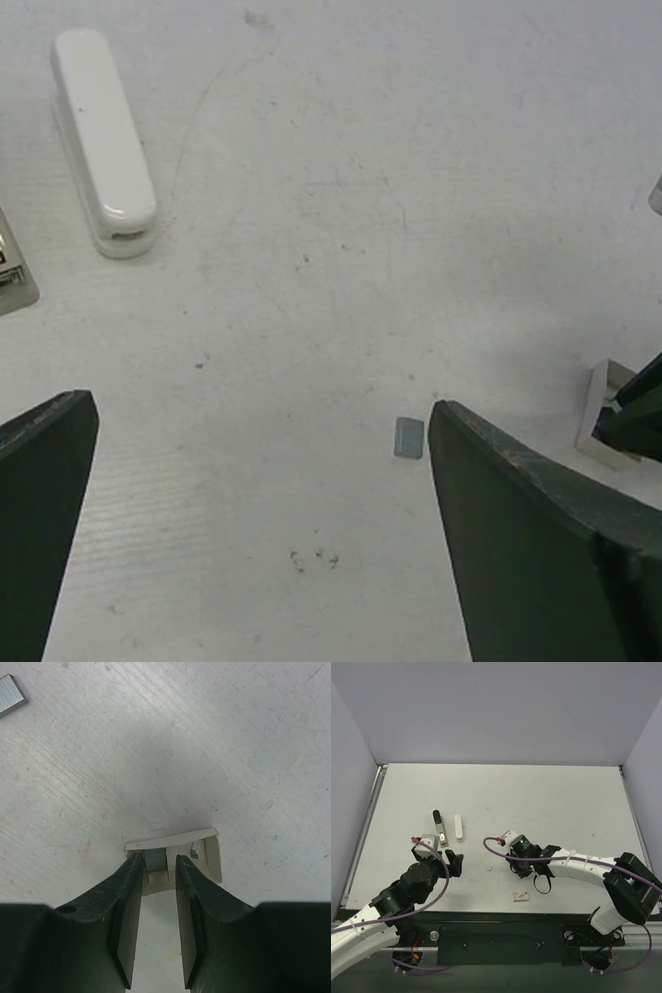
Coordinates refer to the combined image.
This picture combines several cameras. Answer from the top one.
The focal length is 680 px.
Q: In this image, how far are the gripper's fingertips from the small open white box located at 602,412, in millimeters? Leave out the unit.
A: 269
